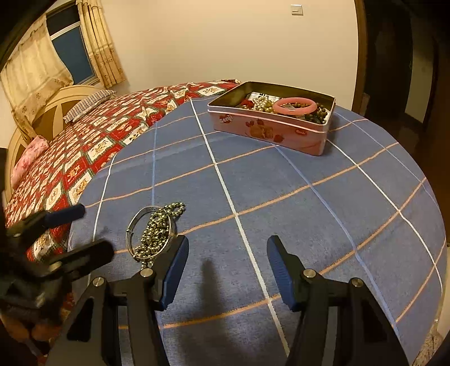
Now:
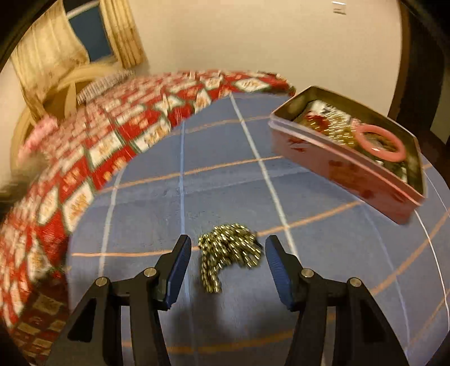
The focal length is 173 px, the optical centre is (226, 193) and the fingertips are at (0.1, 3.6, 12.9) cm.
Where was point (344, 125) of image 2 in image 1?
[267, 102]
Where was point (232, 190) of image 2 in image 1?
[186, 152]
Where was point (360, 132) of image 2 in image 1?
[279, 103]
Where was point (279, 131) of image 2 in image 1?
[212, 113]
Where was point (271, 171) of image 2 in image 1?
[210, 139]
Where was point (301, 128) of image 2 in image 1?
[228, 108]
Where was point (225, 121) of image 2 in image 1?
[185, 117]
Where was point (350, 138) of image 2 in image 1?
[271, 109]
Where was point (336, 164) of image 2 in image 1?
[250, 124]
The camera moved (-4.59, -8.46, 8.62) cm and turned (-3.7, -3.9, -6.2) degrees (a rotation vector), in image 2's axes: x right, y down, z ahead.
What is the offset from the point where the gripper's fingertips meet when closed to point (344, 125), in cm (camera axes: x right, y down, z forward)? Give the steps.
Match in image 1: (267, 102)
Lens distortion: too large to triangulate
Estimated depth ~ 18.0 cm
Right of the camera ~ 15.9 cm
Down from the camera ~ -9.2 cm
From the fingertips = (right, down, depth) - fingertips = (15.9, -9.2, 18.0) - (0.1, 3.6, 12.9) = (15.8, -12.8, 5.1) cm
Would closing now pinch that exact spot? no
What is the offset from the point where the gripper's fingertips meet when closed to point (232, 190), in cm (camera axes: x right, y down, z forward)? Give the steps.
Match in image 1: (186, 152)
Lens distortion: small
With the camera's turn undone = (186, 152) rotated by (3.7, 3.9, 6.2) degrees = (203, 137)
Shift in y = 137 - 190 = -53 px
Pixels from centre = 137 - 193 = -56 px
Depth = (focal length * move down - pixels from centre * move ahead) / shift = (173 * (-8.46) - (-56) * 8.62) / (-53) = (-1463.58 - (-482.72)) / (-53) = -980.86 / (-53) = 18.5 cm
Right of the camera = (x - centre x) * depth / focal length = (232 - 226) * 18.5 / 173 = 0.6 cm
Down from the camera = (y - centre y) * depth / focal length = (190 - 193) * 18.5 / 173 = -0.3 cm
From the fingertips = (right, down, depth) - fingertips = (0.6, -0.3, 18.5) - (0.1, 3.6, 12.9) = (0.5, -3.9, 5.6) cm
Would closing now pinch that exact spot? no
